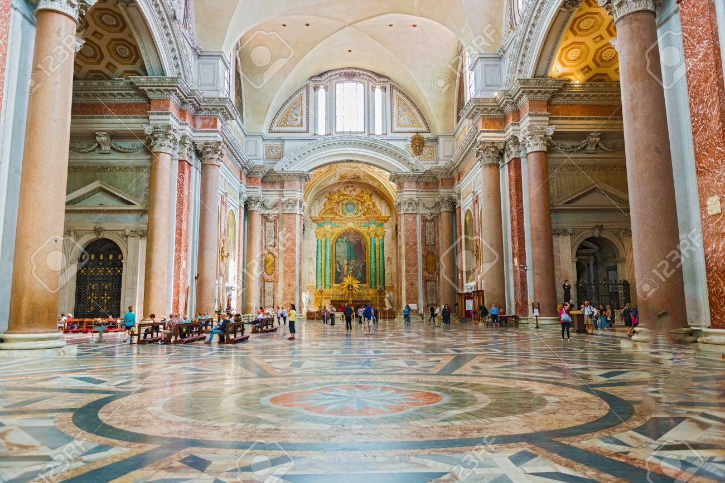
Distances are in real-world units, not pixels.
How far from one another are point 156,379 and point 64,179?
499cm

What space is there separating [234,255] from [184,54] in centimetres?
1029

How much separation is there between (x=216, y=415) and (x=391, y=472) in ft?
5.92

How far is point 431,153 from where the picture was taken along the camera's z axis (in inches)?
1177

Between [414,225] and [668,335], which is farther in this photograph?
[414,225]

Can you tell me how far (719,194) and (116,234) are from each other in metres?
16.5

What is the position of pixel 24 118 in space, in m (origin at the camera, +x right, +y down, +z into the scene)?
(-5.94, -2.16, 8.90)

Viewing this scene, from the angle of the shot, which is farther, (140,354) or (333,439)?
(140,354)

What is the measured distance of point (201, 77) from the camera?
19688 mm

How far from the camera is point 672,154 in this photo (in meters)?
9.08

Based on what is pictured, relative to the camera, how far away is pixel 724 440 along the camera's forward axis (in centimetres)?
291

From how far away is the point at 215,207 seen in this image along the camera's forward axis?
62.1ft

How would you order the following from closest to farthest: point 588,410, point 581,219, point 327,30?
point 588,410, point 581,219, point 327,30

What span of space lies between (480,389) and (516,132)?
572 inches

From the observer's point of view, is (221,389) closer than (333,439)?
No

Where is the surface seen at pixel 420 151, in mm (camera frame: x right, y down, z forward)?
(3411, -5255, 29609)

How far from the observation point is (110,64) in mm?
16328

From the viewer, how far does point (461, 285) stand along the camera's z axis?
26500 mm

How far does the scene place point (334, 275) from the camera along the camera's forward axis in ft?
128

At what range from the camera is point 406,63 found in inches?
1114

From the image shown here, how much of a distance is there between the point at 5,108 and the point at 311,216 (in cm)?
3116

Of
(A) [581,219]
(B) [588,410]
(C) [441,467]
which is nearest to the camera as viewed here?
(C) [441,467]

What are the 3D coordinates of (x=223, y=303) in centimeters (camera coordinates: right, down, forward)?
(-609, 271, 2214)
